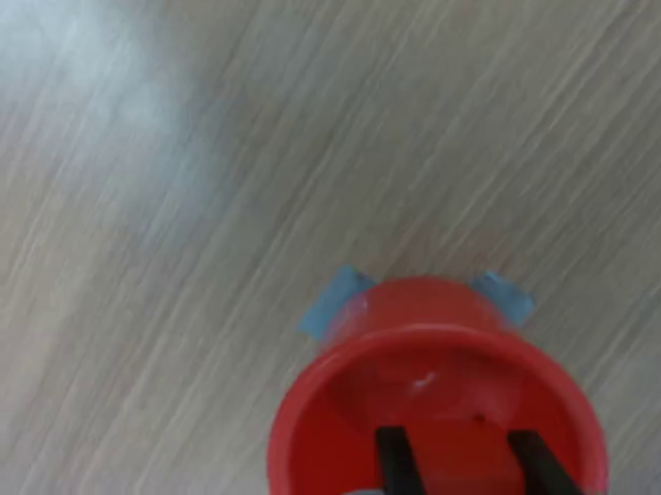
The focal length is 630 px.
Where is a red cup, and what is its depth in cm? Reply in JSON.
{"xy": [423, 356], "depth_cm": 24.4}
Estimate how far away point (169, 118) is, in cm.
23.5
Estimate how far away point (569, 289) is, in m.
0.239
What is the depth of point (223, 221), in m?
0.243
